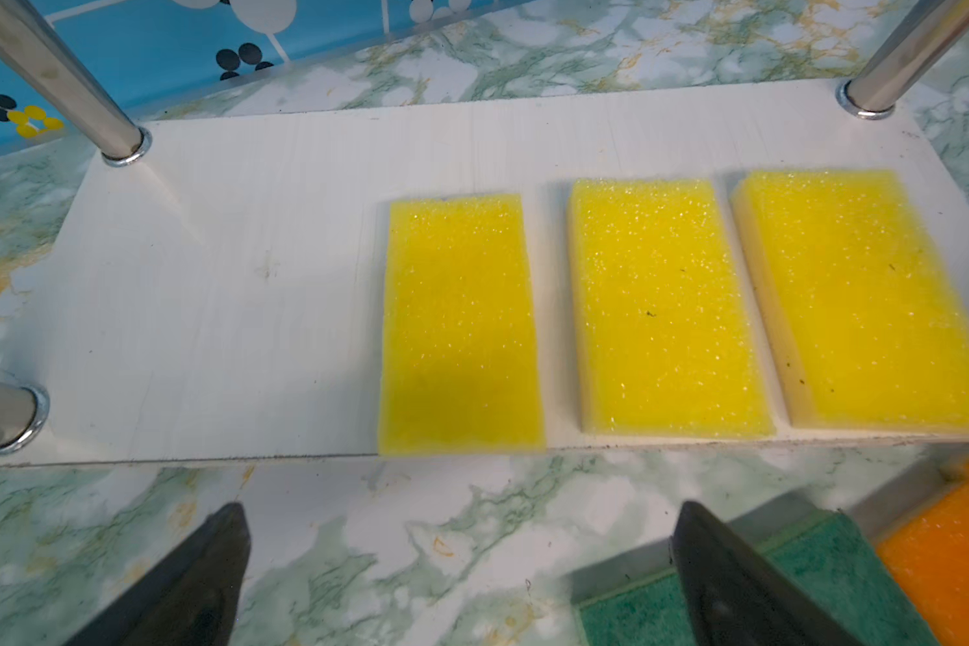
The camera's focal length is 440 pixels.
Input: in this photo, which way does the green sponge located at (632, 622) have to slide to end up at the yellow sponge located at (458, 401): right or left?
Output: Left
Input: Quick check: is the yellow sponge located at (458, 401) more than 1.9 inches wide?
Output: Yes
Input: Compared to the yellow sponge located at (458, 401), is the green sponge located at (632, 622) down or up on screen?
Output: Down
